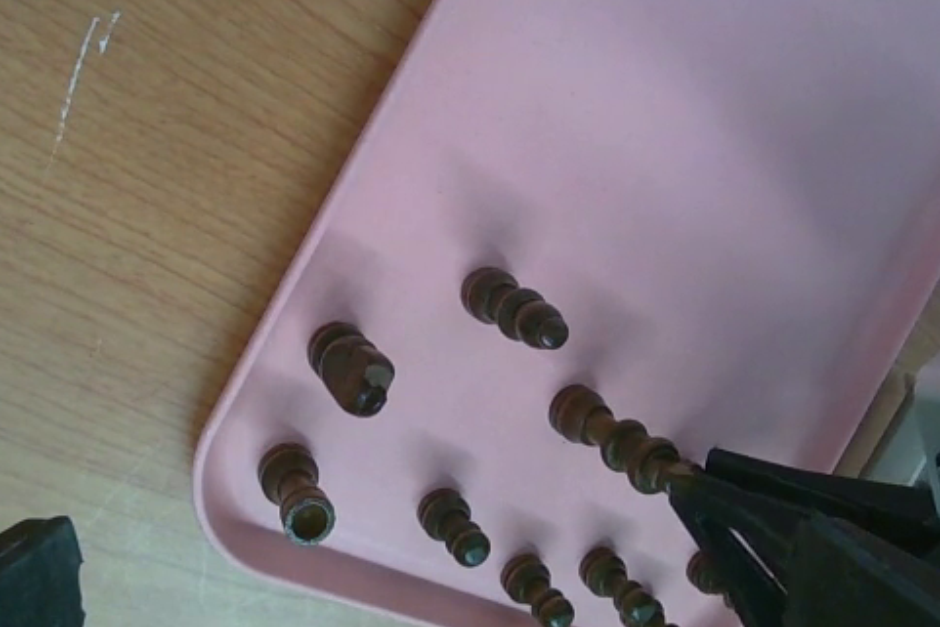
**Question:** Planning a pinch grasp: is the dark pawn seen at [350, 366] narrower than the 3 centimeters finger gap?
**Answer:** Yep.

**Question:** From the camera, how far is the dark pawn seen at [350, 366], in centimetres? A rough figure will do. Answer in a sentence.
**Answer:** The dark pawn seen at [350, 366] is at a depth of 19 centimeters.

**Question:** What's the camera's distance to the pink tray seen at [720, 77], in centimetres? A rough figure will do. Answer in a sentence.
**Answer:** From where the picture was taken, the pink tray seen at [720, 77] is about 24 centimeters away.

